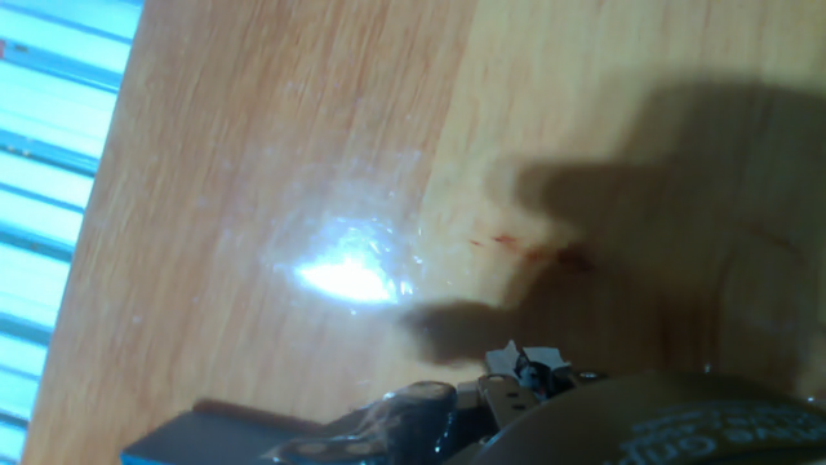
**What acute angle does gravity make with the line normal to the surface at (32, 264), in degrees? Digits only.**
0

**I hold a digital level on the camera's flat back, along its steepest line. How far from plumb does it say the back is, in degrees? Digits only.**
88

